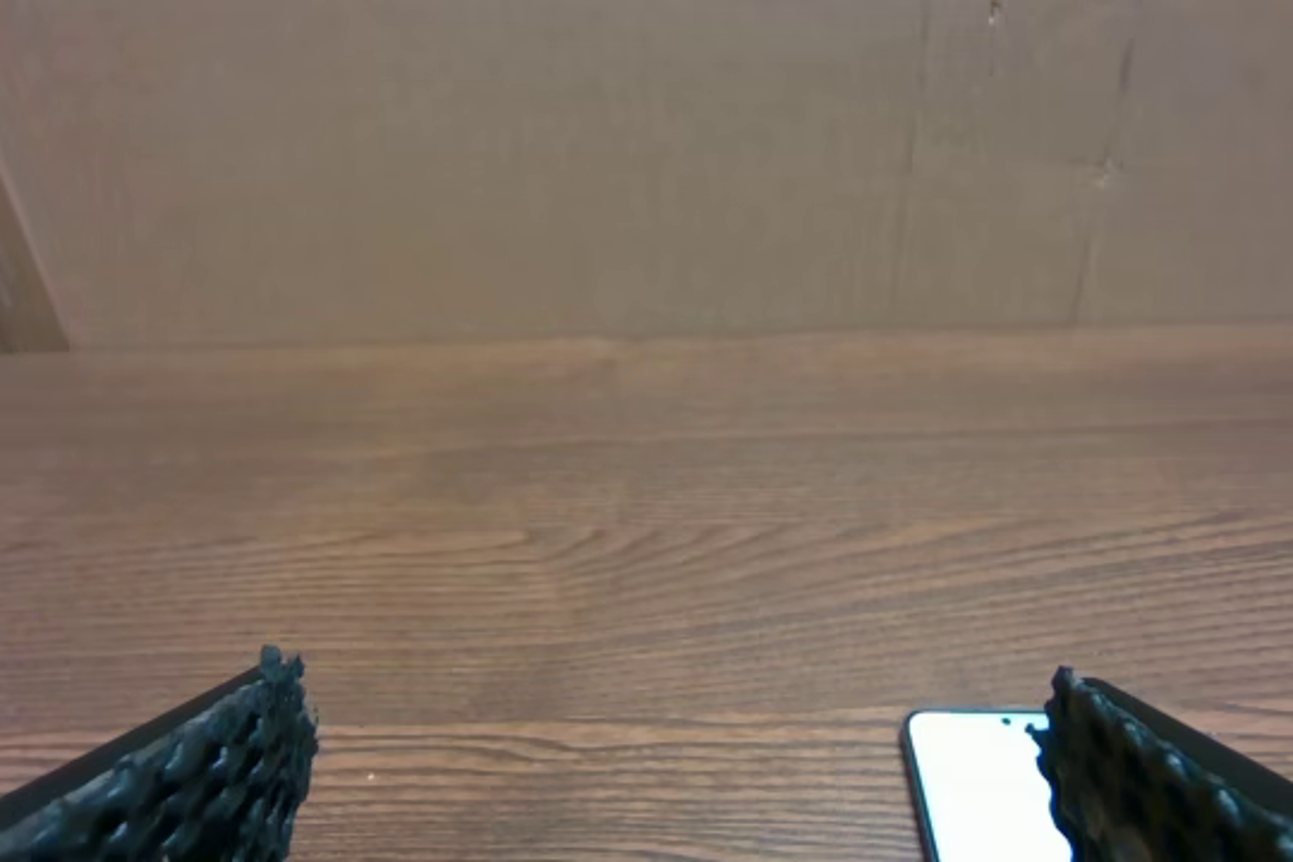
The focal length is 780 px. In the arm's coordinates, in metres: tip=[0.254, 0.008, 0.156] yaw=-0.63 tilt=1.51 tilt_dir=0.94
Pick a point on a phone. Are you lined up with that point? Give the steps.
Phone: at (973, 750)
Where the gripper would land if it went straight down: below the picture
Offset right in the picture ≈ 0.103 m
Offset up in the picture ≈ 0.121 m
Picture right, in the arm's axes = (cos(yaw), sin(yaw)) = (cos(-0.63), sin(-0.63)) = (0.808, -0.589)
Picture up, in the arm's axes = (-sin(yaw), cos(yaw)) = (0.589, 0.808)
Move = offset right × picture right + offset up × picture up = 0.103 × (0.808, -0.589) + 0.121 × (0.589, 0.808) = (0.154, 0.037) m
Target = tip + move = (0.254, 0.008) + (0.154, 0.037) = (0.408, 0.045) m
Distance to move = √(0.154² + 0.037²) = 0.158 m
Lined up (within 0.02 m)? 0.158 ≥ 0.02, so no
